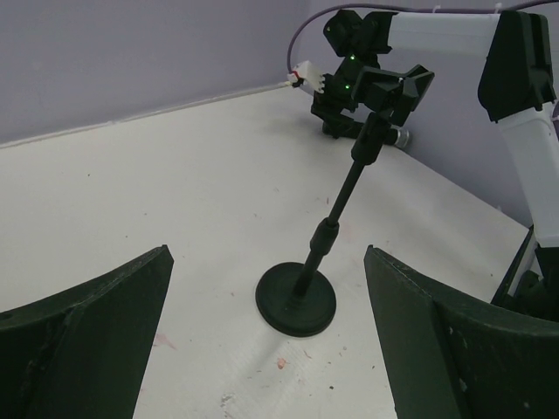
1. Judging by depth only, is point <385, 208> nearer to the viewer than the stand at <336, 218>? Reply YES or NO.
NO
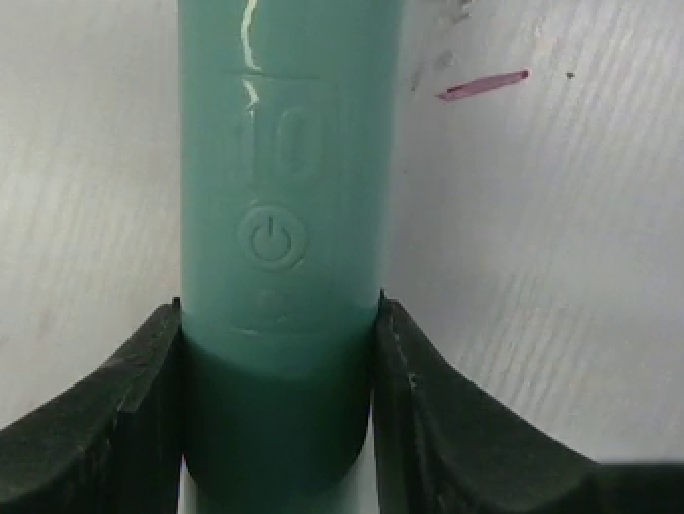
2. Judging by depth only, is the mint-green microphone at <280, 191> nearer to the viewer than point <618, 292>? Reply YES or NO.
YES
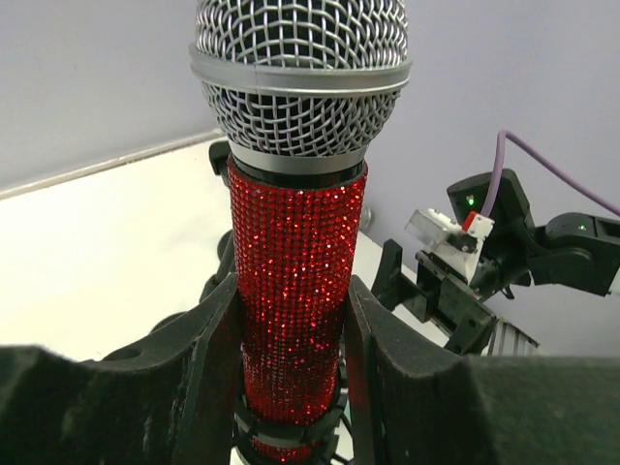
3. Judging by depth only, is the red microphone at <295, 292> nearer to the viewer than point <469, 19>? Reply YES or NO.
YES
